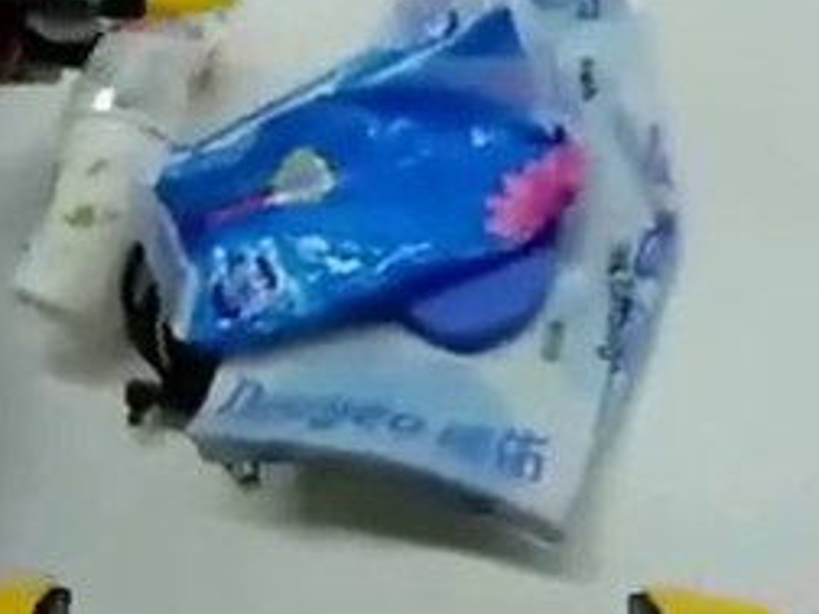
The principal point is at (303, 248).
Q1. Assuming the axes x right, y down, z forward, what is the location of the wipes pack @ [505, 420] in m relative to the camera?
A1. 0.045, 0.038, 0.169

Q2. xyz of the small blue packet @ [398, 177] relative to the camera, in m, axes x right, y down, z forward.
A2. 0.021, -0.030, 0.213

